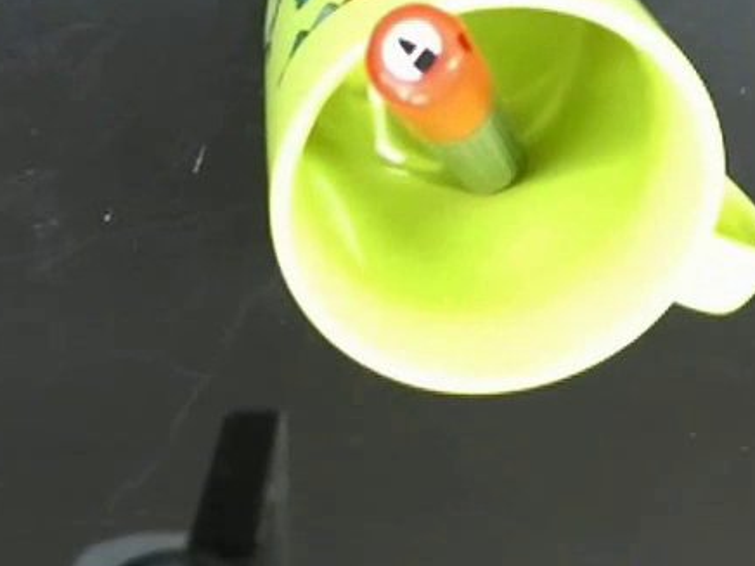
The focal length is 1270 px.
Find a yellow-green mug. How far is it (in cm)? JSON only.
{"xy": [480, 293], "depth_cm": 28.5}
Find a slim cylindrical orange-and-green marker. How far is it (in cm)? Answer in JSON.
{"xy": [426, 63], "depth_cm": 19.8}
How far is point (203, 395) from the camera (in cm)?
37.5
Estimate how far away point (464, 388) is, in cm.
26.1
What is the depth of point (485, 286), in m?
0.29
